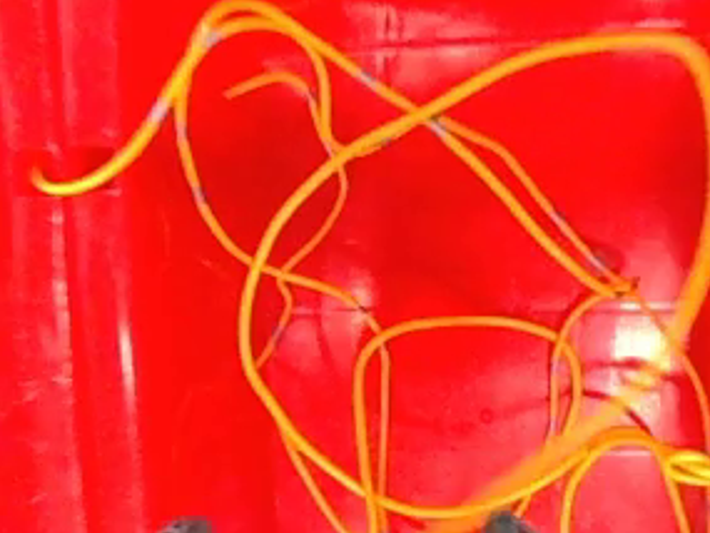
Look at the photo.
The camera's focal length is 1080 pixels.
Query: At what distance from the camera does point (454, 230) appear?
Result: Approx. 0.230 m.
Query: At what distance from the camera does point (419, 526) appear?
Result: Approx. 0.236 m.
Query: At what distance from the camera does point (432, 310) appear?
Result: Approx. 0.232 m.
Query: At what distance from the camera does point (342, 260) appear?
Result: Approx. 0.234 m.
